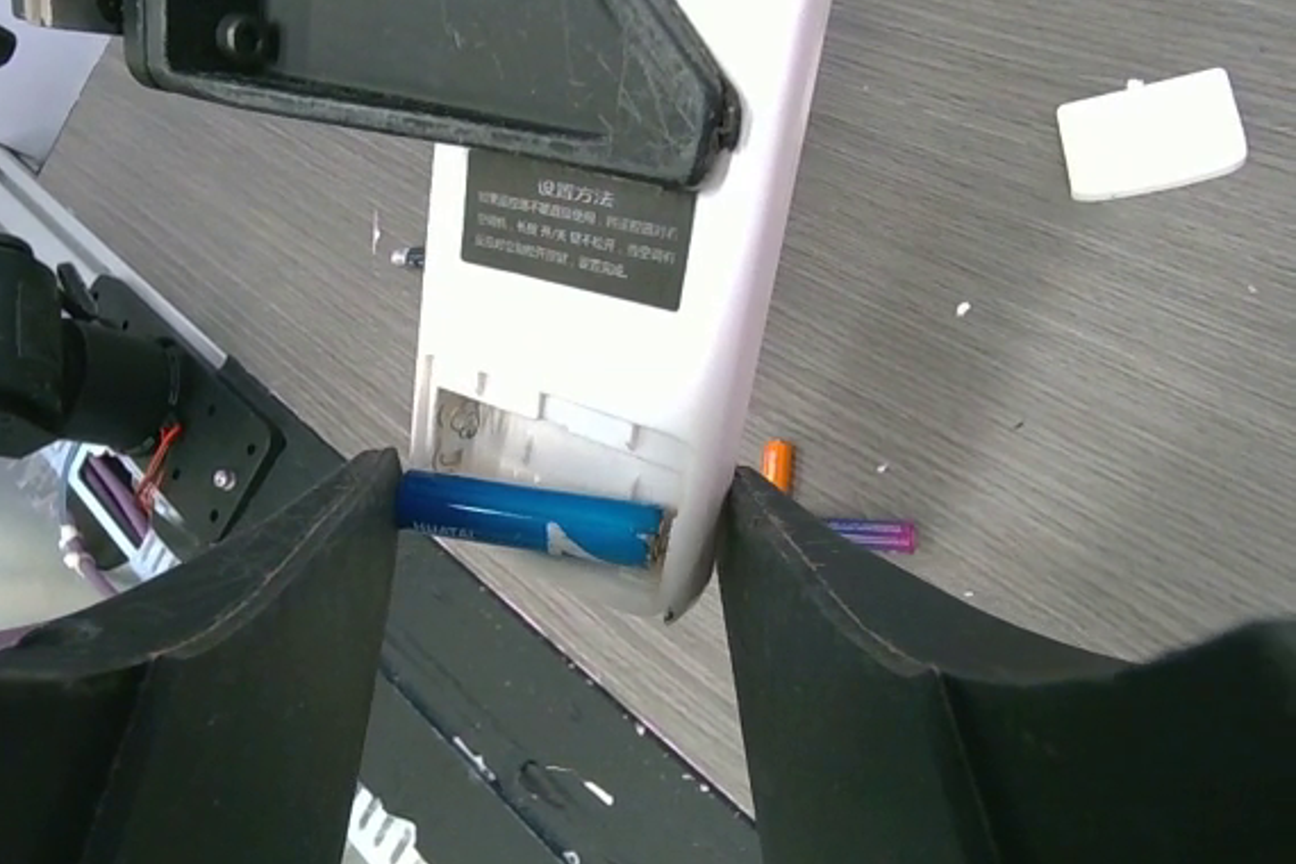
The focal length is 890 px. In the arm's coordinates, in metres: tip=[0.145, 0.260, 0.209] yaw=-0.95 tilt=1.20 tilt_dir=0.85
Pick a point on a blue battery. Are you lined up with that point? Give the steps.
Blue battery: pixel (455, 508)
Going straight down, the gripper lands at: (555, 479)
Offset right in the picture ≈ -0.009 m
Offset up in the picture ≈ -0.006 m
Picture right, in the arm's axes = (cos(yaw), sin(yaw)) = (cos(-0.95), sin(-0.95)) = (0.582, -0.813)
Picture up, in the arm's axes = (-sin(yaw), cos(yaw)) = (0.813, 0.582)
Move = offset right * picture right + offset up * picture up = -0.009 * (0.582, -0.813) + (-0.006) * (0.813, 0.582) = (-0.010, 0.004) m
New position = tip + move = (0.145, 0.260) + (-0.010, 0.004) = (0.135, 0.264) m
Distance to move = sqrt((-0.010)^2 + 0.004^2) = 0.011 m
Lined up (within 0.02 m)? 0.011 < 0.02, so yes
